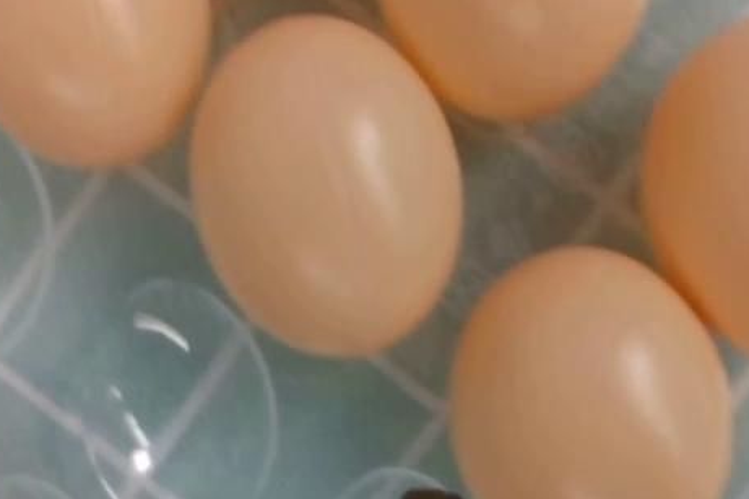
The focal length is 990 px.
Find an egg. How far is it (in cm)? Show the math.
Location: (590, 413)
Edge pixels: (450, 414), (731, 414)
Apparent span = 731 - 450 = 281 px
True span: about 4.4 cm
Distance = focal length * true span / apparent span = 990 * 4.4 / 281 = 15.5 cm
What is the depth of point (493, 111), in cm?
16.4
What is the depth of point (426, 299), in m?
0.16
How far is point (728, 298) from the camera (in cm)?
15.5
